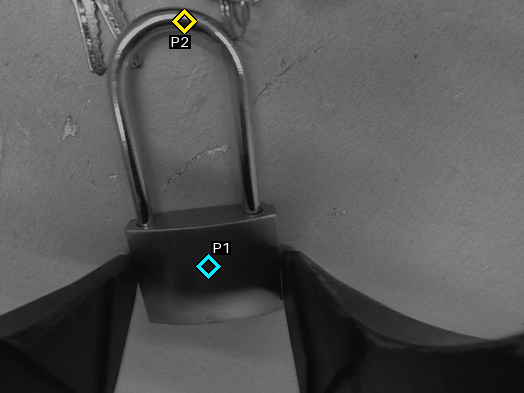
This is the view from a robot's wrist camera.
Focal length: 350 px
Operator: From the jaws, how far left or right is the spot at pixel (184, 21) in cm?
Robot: Left 0.6 centimeters
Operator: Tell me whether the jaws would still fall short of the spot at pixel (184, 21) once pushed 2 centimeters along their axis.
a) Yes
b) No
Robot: a) Yes
